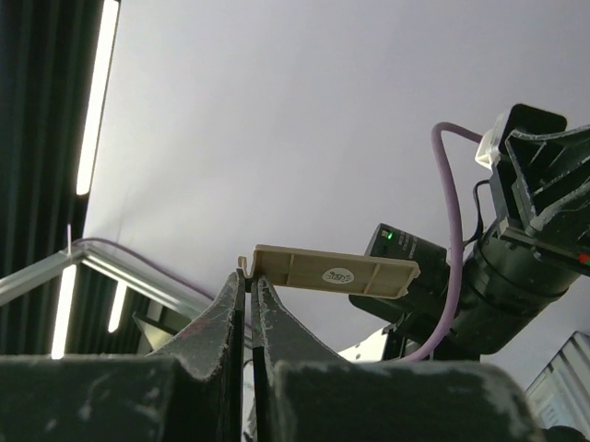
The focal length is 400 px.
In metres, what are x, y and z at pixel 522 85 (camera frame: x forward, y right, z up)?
(0.572, 0.310, 0.187)

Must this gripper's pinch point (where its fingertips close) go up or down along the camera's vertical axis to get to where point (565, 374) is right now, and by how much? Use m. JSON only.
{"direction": "down", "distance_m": 0.215}

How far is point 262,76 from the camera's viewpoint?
660 mm

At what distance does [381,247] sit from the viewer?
0.294 meters

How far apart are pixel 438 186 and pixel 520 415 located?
64.7 centimetres

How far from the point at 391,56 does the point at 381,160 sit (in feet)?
0.509

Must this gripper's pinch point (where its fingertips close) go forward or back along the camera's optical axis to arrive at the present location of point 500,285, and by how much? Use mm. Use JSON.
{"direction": "forward", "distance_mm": 115}

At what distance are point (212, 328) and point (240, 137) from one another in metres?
0.644

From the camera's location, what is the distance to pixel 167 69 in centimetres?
69.9

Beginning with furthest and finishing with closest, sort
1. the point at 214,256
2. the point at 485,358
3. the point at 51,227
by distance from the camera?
the point at 51,227
the point at 214,256
the point at 485,358

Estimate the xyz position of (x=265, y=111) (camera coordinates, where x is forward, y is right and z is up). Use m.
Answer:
(0.677, -0.052, 0.186)

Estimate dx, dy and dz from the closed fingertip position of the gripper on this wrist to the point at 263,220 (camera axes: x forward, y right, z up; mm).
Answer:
(595, -44, 22)

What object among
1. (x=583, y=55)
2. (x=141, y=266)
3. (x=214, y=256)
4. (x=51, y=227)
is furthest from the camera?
(x=51, y=227)

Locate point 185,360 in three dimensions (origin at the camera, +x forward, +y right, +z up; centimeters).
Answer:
(6.9, -1.9, -2.5)

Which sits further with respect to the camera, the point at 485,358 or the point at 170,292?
the point at 170,292

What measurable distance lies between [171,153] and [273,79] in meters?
0.246

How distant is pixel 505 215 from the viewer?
0.238m

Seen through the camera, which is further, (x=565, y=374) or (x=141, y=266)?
(x=141, y=266)

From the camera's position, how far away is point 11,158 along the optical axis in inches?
72.21

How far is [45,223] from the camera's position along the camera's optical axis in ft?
7.349

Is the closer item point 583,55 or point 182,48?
point 583,55

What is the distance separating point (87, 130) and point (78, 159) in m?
0.187

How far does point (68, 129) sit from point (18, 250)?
0.748 m

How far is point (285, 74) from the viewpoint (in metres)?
0.648

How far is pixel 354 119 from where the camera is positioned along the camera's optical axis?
0.643 meters

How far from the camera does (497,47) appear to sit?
1.853ft

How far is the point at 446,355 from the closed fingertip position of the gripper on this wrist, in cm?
22.3
